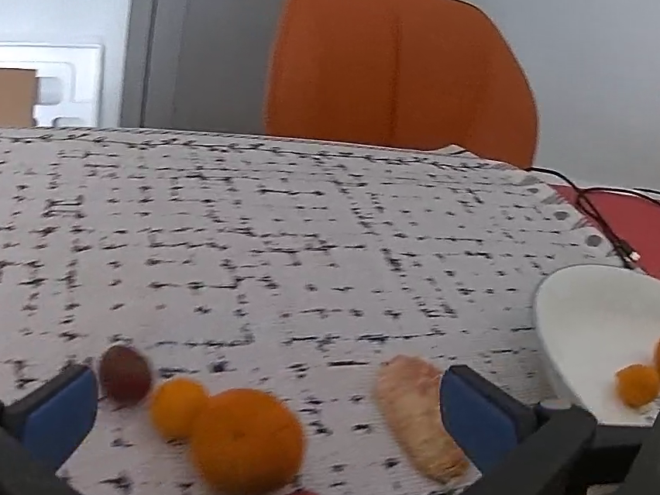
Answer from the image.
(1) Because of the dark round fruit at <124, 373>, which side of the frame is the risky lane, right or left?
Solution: left
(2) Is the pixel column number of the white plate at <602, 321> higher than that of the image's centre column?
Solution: yes
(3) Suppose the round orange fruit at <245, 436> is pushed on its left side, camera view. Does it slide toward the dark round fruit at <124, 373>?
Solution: no
